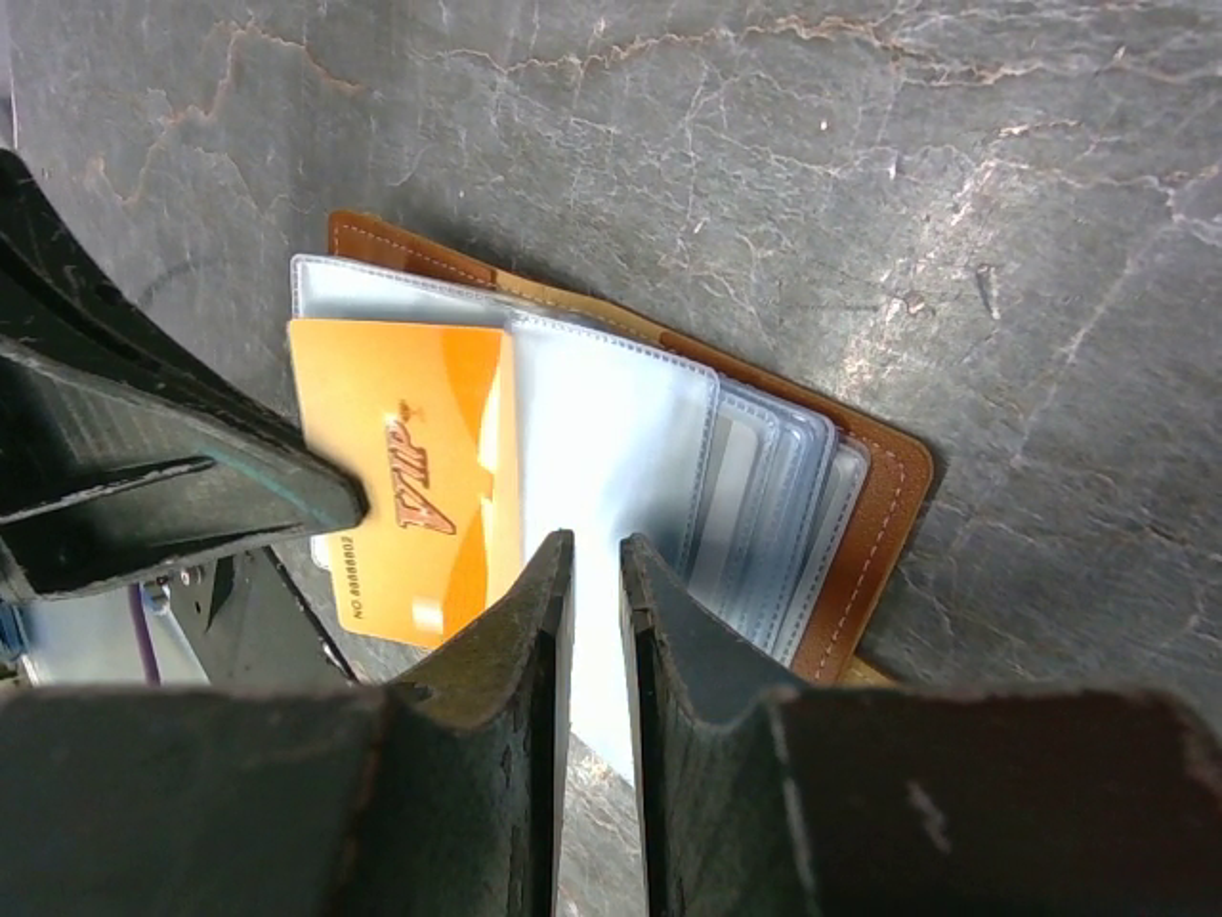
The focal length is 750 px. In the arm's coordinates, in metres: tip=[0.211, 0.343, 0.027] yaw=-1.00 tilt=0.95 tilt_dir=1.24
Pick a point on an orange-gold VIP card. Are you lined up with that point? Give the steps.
Orange-gold VIP card: pixel (409, 478)
Where the gripper would land, going straight down: (655, 528)
Gap right in the image ≈ -0.055 m
Gap up in the image ≈ 0.008 m
Image right, in the arm's axes = (cos(yaw), sin(yaw)) = (cos(-1.00), sin(-1.00)) = (0.540, -0.841)
Image up, in the arm's axes = (-sin(yaw), cos(yaw)) = (0.841, 0.540)
Move = gap right × image right + gap up × image up = -0.055 × (0.540, -0.841) + 0.008 × (0.841, 0.540) = (-0.023, 0.051) m
New position = tip + move = (0.211, 0.343) + (-0.023, 0.051) = (0.188, 0.394) m
Distance to move = √((-0.023)² + 0.051²) = 0.056 m
Lined up (within 0.02 m)? 0.056 ≥ 0.02, so no
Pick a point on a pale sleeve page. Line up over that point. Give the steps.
Pale sleeve page: pixel (594, 543)
Where the gripper would land, going straight down: (655, 528)
Gap right in the image ≈ -0.008 m
Gap up in the image ≈ -0.002 m
Image right, in the arm's axes = (cos(yaw), sin(yaw)) = (cos(-1.00), sin(-1.00)) = (0.540, -0.841)
Image up, in the arm's axes = (-sin(yaw), cos(yaw)) = (0.841, 0.540)
Move = gap right × image right + gap up × image up = -0.008 × (0.540, -0.841) + (-0.002) × (0.841, 0.540) = (-0.006, 0.006) m
New position = tip + move = (0.211, 0.343) + (-0.006, 0.006) = (0.205, 0.349) m
Distance to move = √((-0.006)² + 0.006²) = 0.008 m
Lined up before moving (within 0.02 m)? 0.008 < 0.02, so yes
